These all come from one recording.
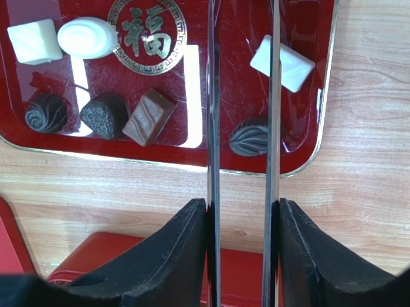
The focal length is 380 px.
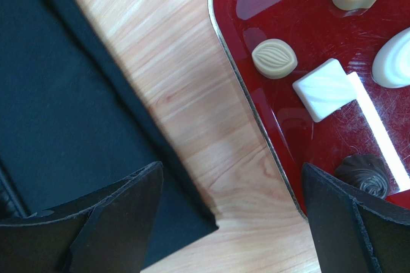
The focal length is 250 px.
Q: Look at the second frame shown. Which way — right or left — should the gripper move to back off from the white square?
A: left
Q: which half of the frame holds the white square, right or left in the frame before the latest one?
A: left
